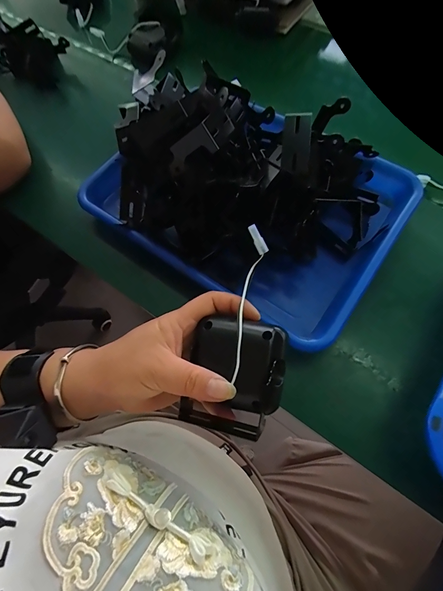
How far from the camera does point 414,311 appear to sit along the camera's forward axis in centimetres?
32.2

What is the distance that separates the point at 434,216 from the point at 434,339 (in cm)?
18.0

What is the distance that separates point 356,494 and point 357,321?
296 millimetres

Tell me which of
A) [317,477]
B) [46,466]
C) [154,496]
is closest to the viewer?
[46,466]

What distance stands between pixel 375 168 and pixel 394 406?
0.256 metres

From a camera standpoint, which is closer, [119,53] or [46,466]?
[46,466]

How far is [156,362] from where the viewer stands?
218mm

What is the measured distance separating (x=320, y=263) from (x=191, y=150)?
17.3cm

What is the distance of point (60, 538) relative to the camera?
0.549ft

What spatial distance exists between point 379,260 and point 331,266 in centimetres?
4.6

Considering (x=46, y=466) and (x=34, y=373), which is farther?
(x=34, y=373)

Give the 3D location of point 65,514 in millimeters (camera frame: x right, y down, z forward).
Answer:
(-87, 122, 176)

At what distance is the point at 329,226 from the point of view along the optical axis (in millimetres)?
329

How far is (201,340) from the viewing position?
237 mm

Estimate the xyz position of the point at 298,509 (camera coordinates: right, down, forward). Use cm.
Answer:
(10.8, 30.0, 44.1)

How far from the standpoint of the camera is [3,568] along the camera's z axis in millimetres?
148

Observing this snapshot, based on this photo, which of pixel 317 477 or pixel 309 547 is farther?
pixel 317 477

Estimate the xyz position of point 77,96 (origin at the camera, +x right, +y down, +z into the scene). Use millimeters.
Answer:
(-243, -335, 531)

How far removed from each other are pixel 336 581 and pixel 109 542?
13.49 inches

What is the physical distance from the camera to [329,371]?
300mm

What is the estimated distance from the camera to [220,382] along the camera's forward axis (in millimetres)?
214

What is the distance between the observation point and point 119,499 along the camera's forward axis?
7.83 inches

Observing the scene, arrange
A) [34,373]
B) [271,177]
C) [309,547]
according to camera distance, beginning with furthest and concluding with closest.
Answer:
[309,547]
[271,177]
[34,373]
